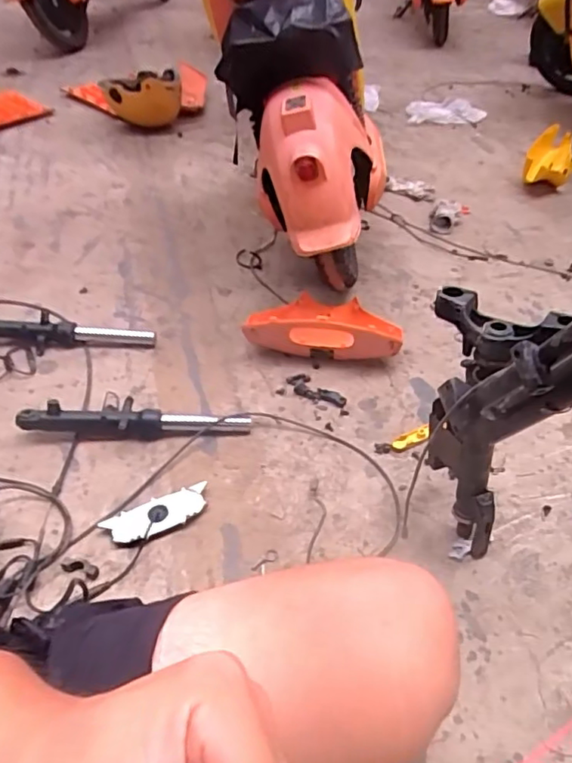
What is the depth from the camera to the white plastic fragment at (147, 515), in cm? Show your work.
Opposite edges: (99, 528), (207, 485)
Real span across the view ≈ 16.8 cm
Span in pixels = √((207 − 99)² + (528 − 485)²) = 116 px
Focal length ≈ 570 px
Distance from the camera = focal length × real span ÷ span in pixels = 570 × 16.8 ÷ 116 = 82.6 cm
